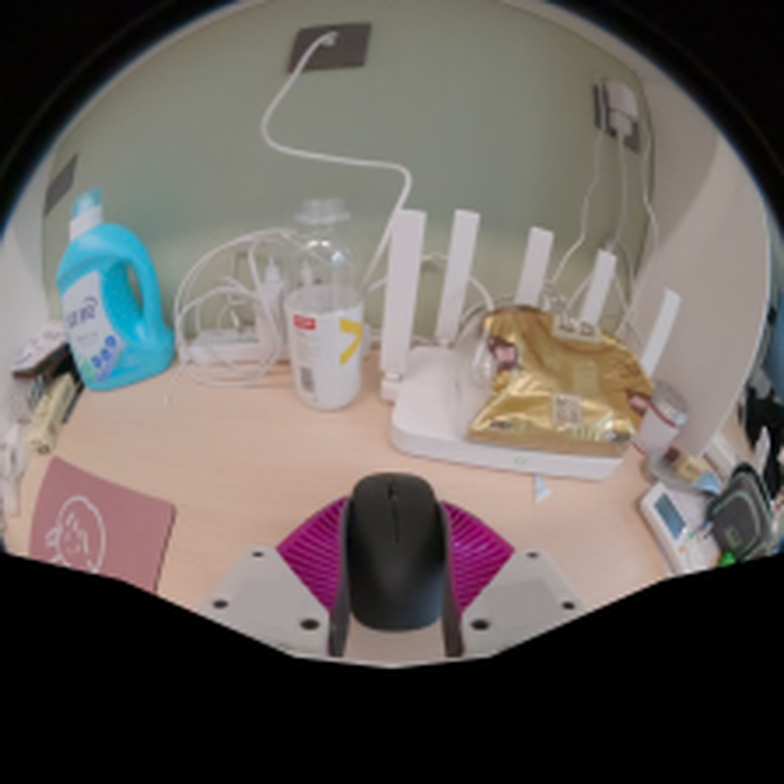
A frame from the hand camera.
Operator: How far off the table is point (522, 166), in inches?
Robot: ~9.8 inches
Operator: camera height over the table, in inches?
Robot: ~8.0 inches
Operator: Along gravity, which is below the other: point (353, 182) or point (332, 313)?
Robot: point (332, 313)
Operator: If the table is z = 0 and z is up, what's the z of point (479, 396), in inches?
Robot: ~2.6 inches
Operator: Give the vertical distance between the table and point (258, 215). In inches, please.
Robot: ~6.5 inches
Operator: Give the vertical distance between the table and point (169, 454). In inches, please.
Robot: ~0.0 inches
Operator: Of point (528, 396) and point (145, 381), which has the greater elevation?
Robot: point (528, 396)
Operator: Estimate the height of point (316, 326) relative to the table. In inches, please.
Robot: ~3.7 inches
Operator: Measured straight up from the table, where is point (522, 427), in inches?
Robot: ~2.2 inches
